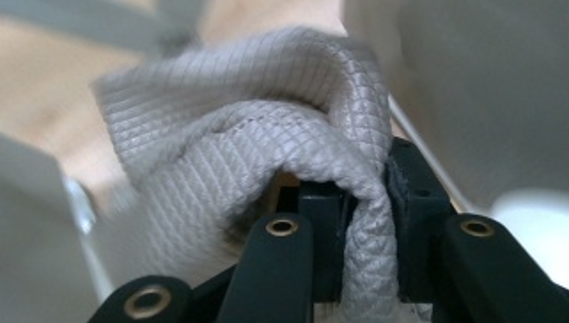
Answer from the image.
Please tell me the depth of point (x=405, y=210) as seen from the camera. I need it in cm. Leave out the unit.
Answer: 7.5
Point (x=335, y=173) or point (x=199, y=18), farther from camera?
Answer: point (x=199, y=18)
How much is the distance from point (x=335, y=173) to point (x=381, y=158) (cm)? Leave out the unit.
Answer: 1.4
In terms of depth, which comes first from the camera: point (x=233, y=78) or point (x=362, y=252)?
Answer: point (x=362, y=252)
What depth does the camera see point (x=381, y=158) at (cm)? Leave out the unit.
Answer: 8.8
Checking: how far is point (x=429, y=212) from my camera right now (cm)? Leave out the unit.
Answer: 7.4
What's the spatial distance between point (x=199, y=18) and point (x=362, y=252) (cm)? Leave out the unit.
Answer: 12.0
